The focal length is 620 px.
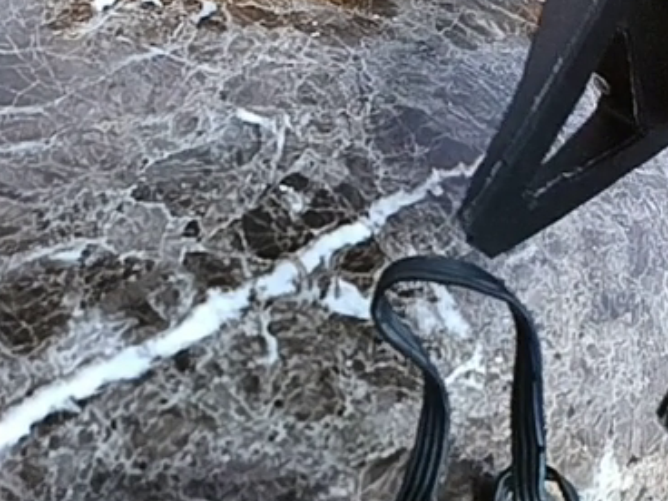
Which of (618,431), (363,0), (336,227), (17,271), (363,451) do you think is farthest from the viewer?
(363,0)

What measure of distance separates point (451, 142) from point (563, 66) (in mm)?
77

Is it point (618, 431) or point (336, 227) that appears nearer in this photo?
point (336, 227)

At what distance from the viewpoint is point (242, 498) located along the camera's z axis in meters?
0.117

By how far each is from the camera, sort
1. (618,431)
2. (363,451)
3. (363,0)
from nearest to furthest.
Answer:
(363,451) → (618,431) → (363,0)

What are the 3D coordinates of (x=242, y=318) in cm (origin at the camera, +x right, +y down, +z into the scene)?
(-2.0, 1.5, 13.5)

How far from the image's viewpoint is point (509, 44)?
0.248m

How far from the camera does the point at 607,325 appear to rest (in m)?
0.200

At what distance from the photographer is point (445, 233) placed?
0.178 meters

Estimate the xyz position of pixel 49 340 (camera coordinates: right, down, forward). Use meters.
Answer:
(-0.056, 0.017, 0.112)

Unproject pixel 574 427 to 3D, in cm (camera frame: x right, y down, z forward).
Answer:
(7.3, 5.1, 17.2)

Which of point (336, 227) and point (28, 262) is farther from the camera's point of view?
point (336, 227)

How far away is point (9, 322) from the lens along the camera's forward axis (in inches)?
4.32

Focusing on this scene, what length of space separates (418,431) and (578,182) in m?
0.072

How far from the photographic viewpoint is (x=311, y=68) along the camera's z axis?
0.181 meters

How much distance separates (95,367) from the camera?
11.5 centimetres

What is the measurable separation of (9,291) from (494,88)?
0.596ft

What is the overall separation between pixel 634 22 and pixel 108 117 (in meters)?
0.124

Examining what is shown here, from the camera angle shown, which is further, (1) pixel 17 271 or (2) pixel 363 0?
(2) pixel 363 0

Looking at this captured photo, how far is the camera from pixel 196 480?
0.376 feet

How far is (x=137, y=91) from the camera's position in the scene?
0.484 feet

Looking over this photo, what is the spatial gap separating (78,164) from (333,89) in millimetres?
80

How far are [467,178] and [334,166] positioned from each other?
0.049 meters
